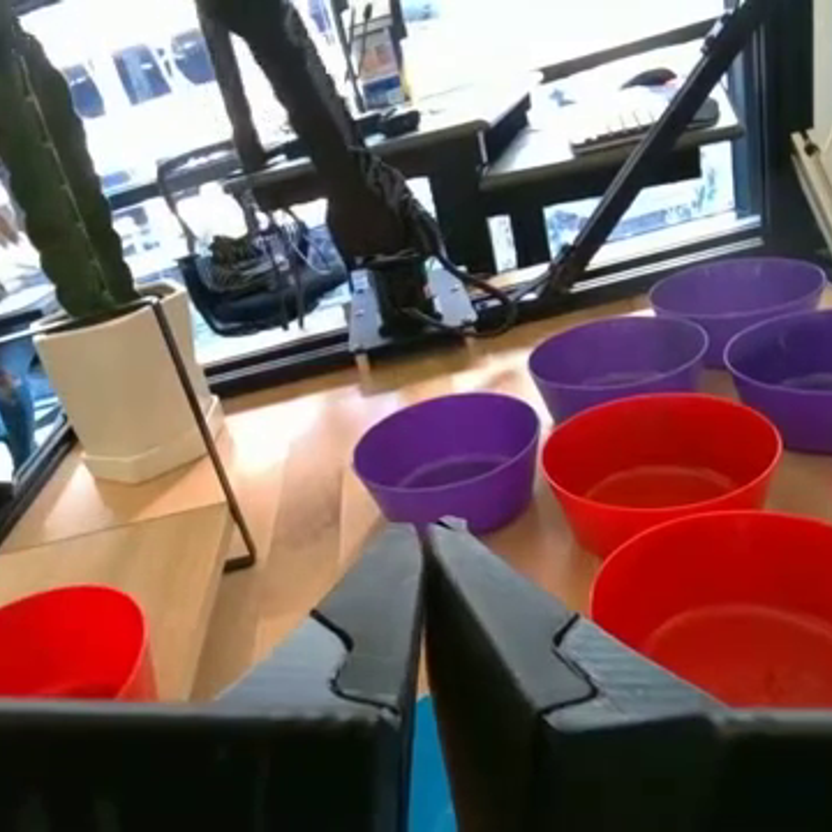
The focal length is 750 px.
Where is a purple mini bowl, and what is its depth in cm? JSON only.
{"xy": [444, 458], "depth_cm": 52.3}
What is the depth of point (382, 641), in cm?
6.8
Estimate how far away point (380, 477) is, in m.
0.50
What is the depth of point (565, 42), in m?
2.75
